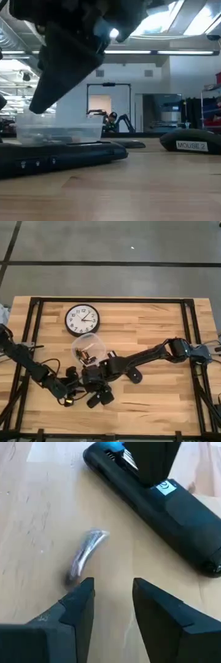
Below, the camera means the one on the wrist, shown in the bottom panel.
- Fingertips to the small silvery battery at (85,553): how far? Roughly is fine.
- 1 inch
